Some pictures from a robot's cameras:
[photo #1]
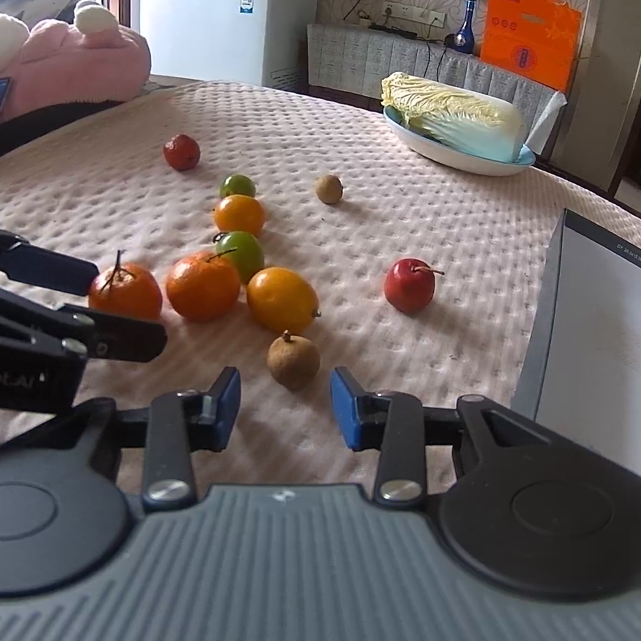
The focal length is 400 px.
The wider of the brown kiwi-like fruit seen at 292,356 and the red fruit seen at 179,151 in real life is the red fruit.
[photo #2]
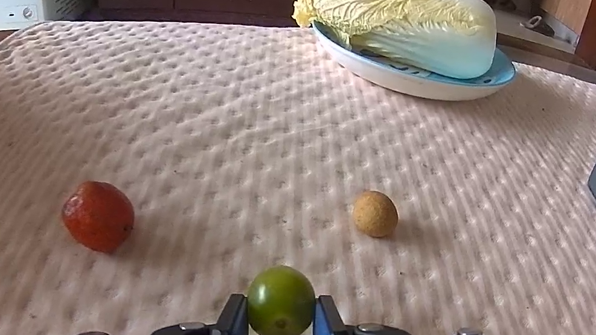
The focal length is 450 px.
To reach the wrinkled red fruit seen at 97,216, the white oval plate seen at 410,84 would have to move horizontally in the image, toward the left.
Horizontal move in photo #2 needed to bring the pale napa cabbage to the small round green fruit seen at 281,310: left.
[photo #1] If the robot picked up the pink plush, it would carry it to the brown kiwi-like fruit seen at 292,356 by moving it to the right in the frame.
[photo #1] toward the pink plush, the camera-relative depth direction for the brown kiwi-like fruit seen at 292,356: farther
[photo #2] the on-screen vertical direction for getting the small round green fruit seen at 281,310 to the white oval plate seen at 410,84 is up
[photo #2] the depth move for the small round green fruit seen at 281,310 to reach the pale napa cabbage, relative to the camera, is farther
